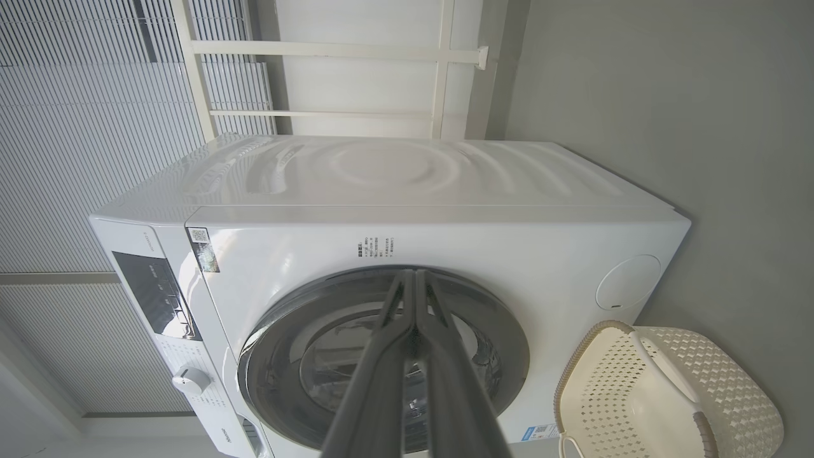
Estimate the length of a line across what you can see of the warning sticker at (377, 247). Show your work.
Real size ~ 5.0 cm
Edges: (356, 247), (394, 247)
Size in pixels = 394 - 356 = 38 px
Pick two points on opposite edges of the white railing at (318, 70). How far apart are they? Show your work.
Real size ~ 90.4 cm
Edges: (187, 70), (447, 70)
Size in pixels = 447 - 187 = 260 px
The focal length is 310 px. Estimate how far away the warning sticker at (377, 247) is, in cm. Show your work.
Depth = focal length * real size / size in pixels = 310 * 5.0 / 38 = 40.8 cm
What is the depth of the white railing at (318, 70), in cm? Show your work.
Depth = focal length * real size / size in pixels = 310 * 90.4 / 260 = 107.8 cm
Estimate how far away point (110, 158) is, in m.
1.319
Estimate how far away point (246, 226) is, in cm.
38.9
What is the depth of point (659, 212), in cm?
46.8
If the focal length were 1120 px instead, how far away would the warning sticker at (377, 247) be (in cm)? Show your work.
Depth = focal length * real size / size in pixels = 1120 * 5.0 / 38 = 147.4 cm
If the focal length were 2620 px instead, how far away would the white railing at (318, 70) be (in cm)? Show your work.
Depth = focal length * real size / size in pixels = 2620 * 90.4 / 260 = 911.0 cm
